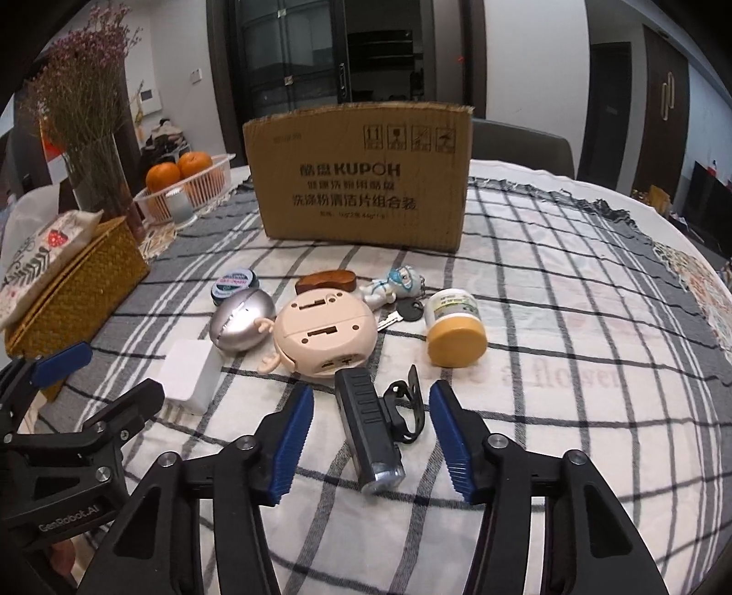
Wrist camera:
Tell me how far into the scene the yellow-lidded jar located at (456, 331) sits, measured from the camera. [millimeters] 165 millimeters.
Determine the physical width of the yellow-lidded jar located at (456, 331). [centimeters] 3.6 centimeters.
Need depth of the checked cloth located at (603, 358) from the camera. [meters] 0.177 meters.
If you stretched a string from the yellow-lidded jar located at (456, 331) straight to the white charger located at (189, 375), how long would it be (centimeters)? 18.3 centimeters.
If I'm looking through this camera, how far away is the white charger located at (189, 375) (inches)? 6.6 inches.
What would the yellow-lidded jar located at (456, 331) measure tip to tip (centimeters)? 5.4 centimeters.
